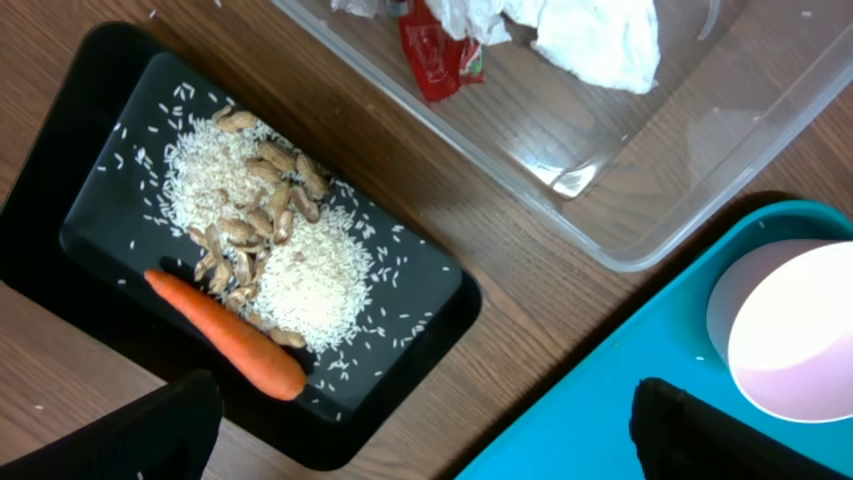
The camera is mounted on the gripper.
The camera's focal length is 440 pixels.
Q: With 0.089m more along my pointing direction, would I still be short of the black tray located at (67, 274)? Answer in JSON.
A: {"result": true}
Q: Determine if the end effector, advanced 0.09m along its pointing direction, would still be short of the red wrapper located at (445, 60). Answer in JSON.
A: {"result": true}
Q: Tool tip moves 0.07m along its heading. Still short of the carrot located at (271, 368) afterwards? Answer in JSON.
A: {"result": true}
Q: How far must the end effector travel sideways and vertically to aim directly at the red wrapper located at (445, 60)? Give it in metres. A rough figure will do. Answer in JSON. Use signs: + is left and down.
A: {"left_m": -0.01, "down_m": -0.06}
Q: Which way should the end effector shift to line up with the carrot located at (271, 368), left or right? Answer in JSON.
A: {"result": "left"}
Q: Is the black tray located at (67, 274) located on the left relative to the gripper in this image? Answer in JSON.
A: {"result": true}
